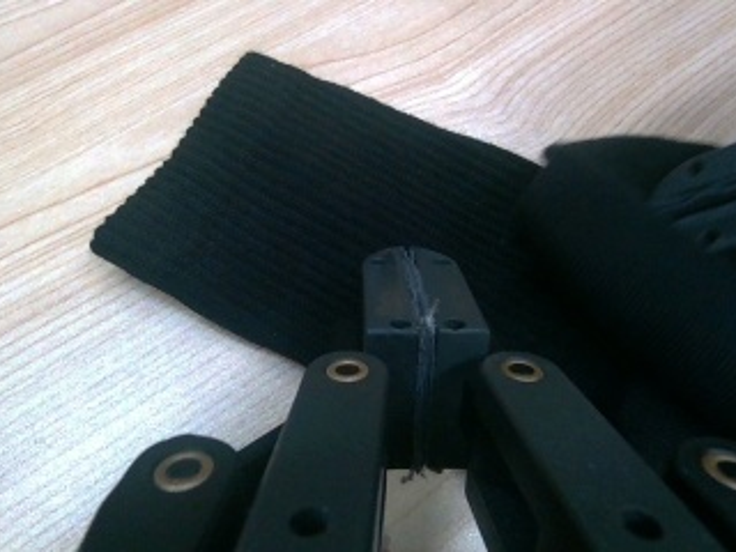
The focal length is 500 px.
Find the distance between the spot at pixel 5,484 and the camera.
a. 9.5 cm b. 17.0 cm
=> a
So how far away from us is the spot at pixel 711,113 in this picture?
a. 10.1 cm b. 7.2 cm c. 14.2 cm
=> c
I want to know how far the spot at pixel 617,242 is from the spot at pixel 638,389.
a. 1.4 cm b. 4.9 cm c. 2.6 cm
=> c
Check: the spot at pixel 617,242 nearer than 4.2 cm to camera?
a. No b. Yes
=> a
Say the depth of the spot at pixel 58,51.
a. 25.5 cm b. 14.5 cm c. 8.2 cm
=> b
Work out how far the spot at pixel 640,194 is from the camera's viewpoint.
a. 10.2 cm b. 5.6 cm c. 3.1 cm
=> a
